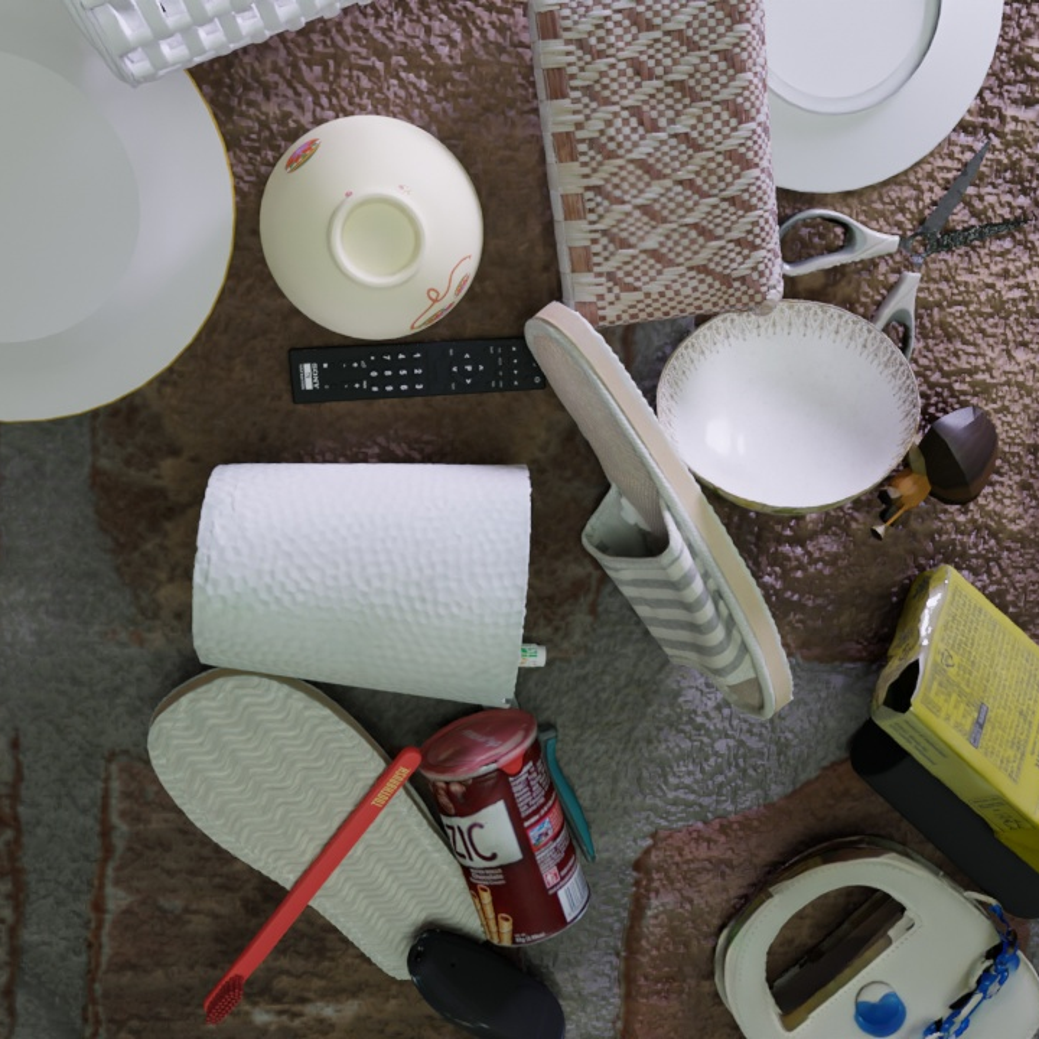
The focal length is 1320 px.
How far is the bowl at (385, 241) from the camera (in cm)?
67.9
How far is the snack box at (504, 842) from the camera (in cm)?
77.6
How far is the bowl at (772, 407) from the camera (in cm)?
75.1
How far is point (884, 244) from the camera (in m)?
0.775
